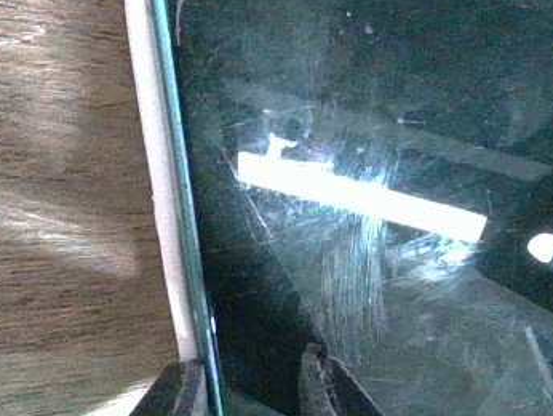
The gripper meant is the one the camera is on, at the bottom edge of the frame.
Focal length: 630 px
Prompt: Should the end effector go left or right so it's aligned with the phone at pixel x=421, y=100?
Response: Right.

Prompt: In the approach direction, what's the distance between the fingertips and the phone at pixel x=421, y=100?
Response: About 0.010 metres.

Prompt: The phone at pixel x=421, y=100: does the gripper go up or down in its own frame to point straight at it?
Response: Up.

